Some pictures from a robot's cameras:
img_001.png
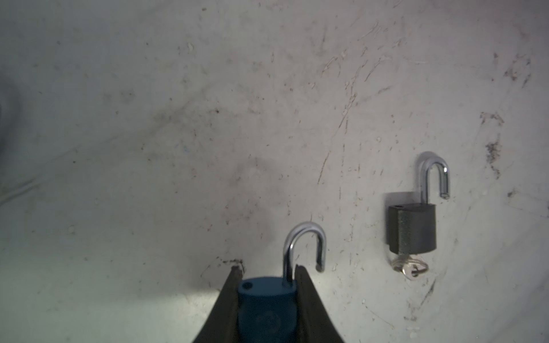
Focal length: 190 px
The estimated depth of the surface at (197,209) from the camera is 0.11 meters.
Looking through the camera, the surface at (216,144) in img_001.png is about 0.11 meters away.
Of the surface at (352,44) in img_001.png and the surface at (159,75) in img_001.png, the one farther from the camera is the surface at (352,44) in img_001.png.
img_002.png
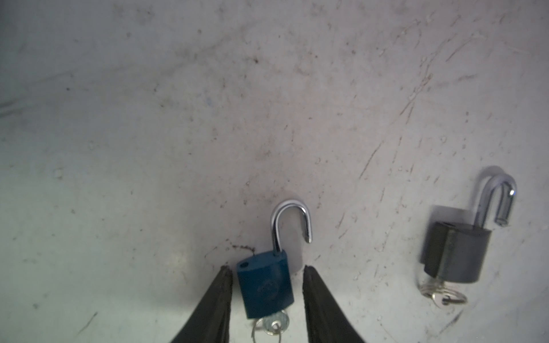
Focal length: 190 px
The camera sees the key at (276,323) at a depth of 0.11 meters.
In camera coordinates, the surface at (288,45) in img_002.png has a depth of 0.09 meters.
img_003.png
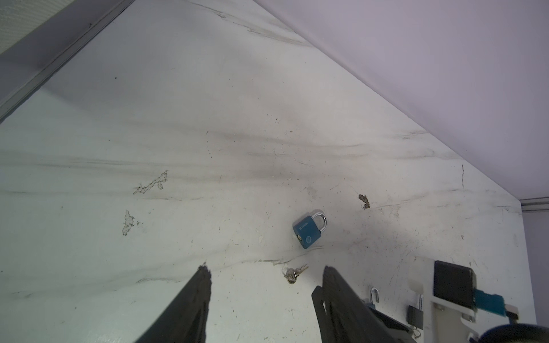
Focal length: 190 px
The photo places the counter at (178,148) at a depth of 0.29 meters.
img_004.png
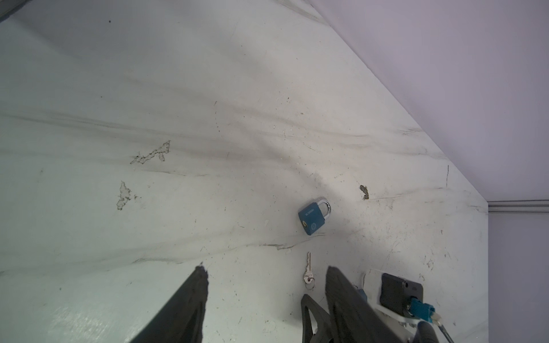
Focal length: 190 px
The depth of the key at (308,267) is 0.31 meters.
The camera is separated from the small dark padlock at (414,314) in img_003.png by 0.35 meters.
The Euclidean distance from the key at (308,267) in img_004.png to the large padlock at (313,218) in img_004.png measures 0.07 meters.
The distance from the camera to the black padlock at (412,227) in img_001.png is 0.12 meters.
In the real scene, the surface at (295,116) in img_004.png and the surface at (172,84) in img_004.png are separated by 0.20 meters, point to point.
